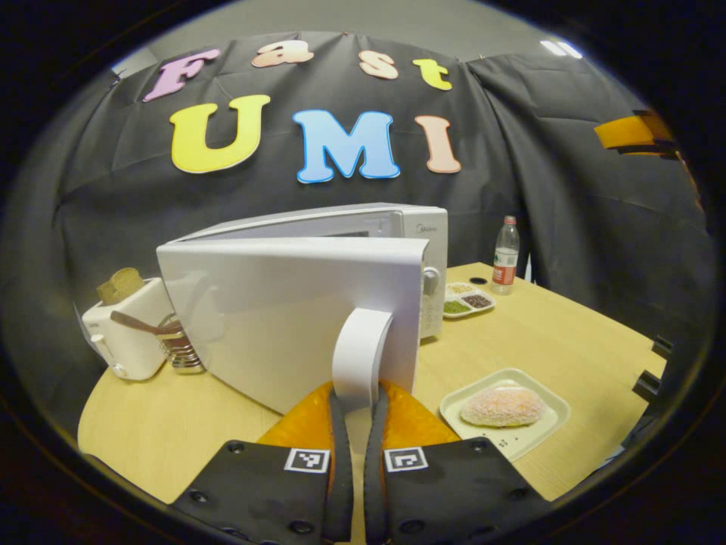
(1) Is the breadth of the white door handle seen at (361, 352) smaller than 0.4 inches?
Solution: No
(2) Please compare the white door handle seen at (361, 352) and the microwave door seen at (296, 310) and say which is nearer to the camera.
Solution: The white door handle
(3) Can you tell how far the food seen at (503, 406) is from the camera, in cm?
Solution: 22.8 centimetres
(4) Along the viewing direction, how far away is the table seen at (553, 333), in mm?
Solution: 386 millimetres
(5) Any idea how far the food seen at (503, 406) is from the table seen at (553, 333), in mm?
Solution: 293 millimetres
